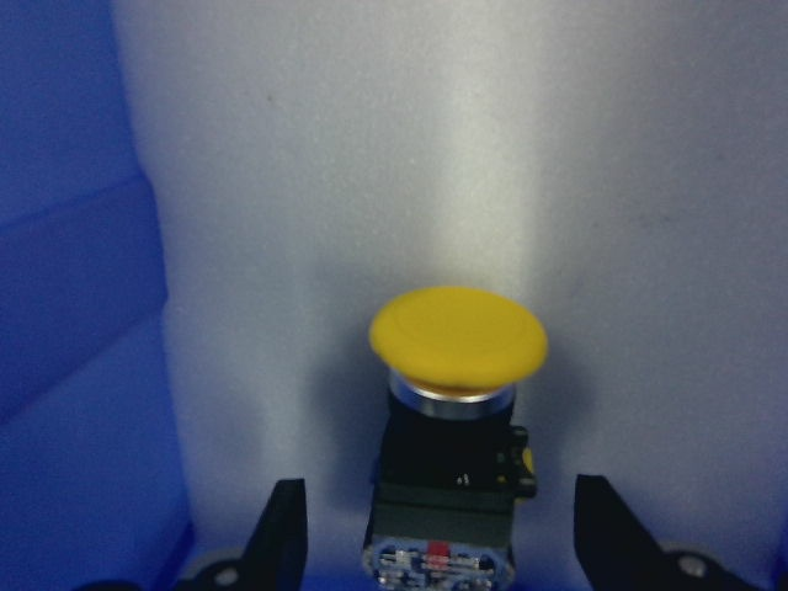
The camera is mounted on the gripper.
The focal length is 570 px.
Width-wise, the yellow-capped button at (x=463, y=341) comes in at 0.038 m.
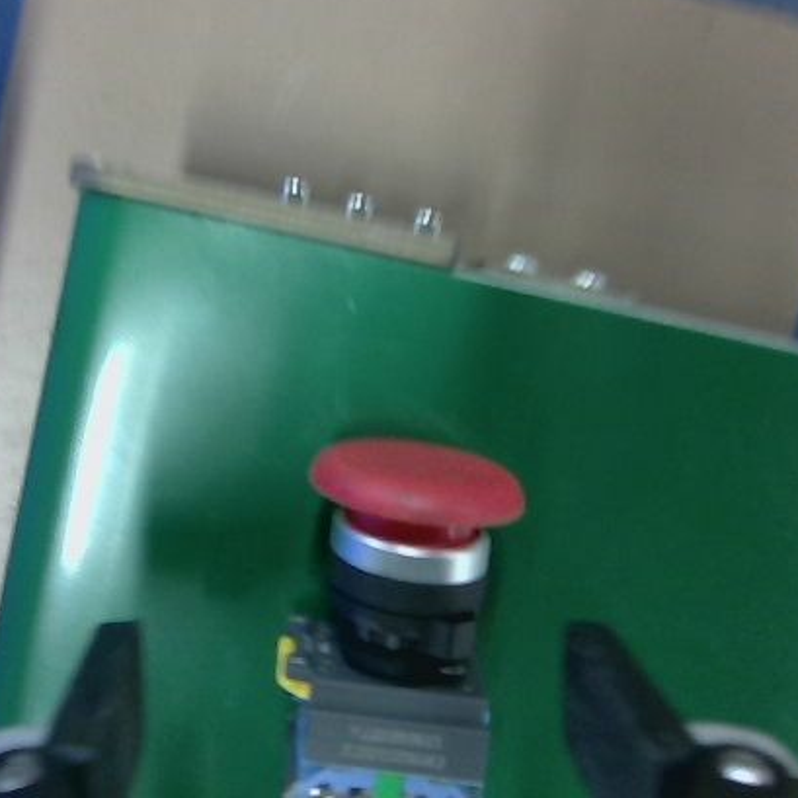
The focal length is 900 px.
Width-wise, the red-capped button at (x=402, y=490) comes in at 0.021 m.
